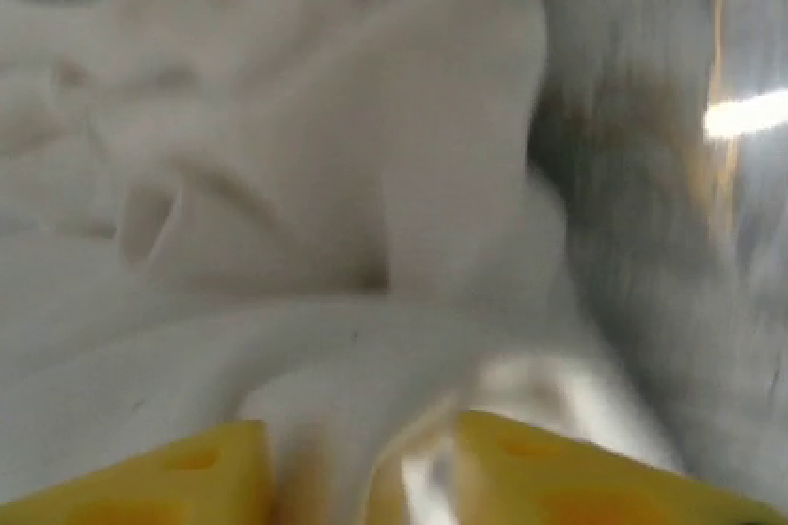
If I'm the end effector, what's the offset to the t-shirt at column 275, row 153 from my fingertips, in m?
left: 0.016 m / up: 0.014 m / forward: 0.062 m
